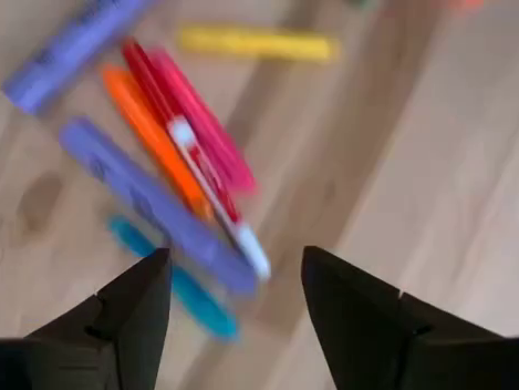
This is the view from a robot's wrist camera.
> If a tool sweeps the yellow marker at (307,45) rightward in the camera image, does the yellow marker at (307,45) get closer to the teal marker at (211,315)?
No.
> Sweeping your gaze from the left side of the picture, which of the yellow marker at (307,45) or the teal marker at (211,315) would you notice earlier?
The teal marker.
